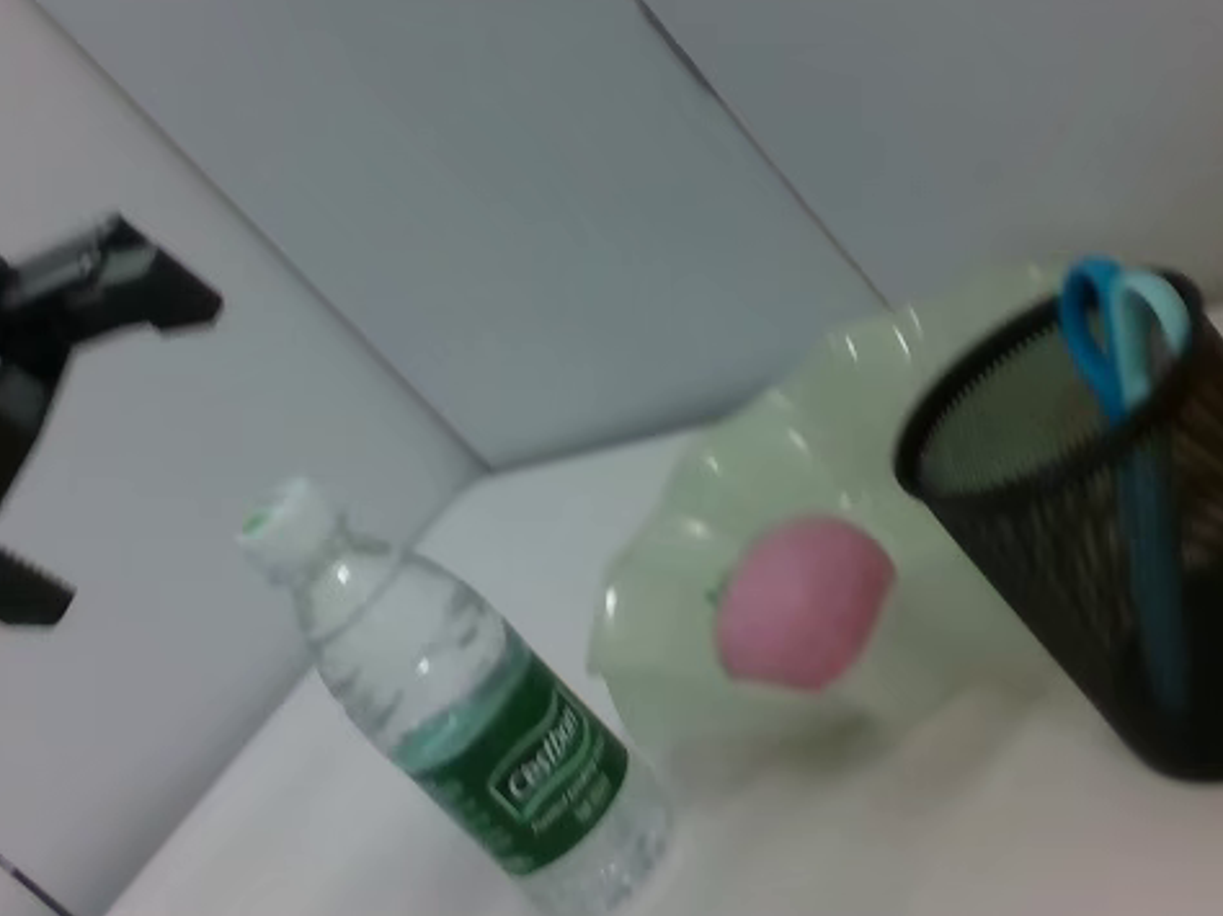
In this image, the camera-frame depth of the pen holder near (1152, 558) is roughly 36.0 centimetres.
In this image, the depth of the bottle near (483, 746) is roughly 50.2 centimetres.
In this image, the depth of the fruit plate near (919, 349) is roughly 59.2 centimetres.
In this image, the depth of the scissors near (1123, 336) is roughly 37.5 centimetres.
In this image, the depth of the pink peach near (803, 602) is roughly 49.2 centimetres.
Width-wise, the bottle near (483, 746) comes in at 5.7 centimetres.
